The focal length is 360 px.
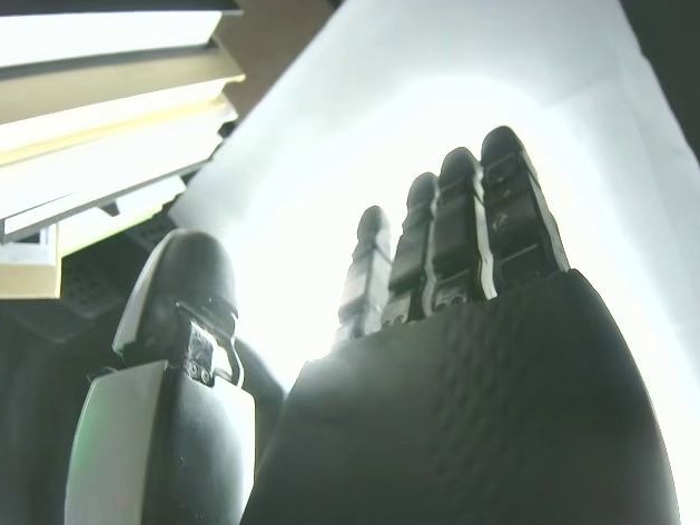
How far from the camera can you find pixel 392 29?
1.100 ft

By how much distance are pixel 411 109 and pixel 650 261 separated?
0.900ft

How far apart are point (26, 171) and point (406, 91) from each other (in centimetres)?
29.3

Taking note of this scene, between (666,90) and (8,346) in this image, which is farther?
(8,346)

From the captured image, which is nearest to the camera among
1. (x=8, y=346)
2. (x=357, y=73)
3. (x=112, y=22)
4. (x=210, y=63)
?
(x=112, y=22)

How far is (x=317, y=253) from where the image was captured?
488 millimetres

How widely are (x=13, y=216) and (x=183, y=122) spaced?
0.379 feet

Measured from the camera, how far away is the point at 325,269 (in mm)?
497

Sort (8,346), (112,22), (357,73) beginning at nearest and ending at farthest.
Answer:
(112,22), (357,73), (8,346)

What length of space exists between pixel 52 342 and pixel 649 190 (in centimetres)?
80.0

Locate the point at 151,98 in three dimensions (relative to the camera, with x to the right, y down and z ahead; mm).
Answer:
(-118, -98, 229)

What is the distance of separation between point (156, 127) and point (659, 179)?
40.0 centimetres

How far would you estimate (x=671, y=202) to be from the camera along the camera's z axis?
0.308m

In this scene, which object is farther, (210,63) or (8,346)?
(8,346)

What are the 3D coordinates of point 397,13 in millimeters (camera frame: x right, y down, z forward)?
(42, -218, 328)

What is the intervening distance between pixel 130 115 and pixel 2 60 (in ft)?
0.250

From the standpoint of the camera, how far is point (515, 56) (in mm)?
304

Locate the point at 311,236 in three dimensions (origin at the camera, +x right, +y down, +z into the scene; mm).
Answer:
(-50, -34, 479)

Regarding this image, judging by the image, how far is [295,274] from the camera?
20.57 inches

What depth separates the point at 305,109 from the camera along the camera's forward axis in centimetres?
40.4

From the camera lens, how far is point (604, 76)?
0.285 meters

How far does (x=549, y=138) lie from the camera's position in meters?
0.318

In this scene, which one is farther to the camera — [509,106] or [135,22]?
[509,106]
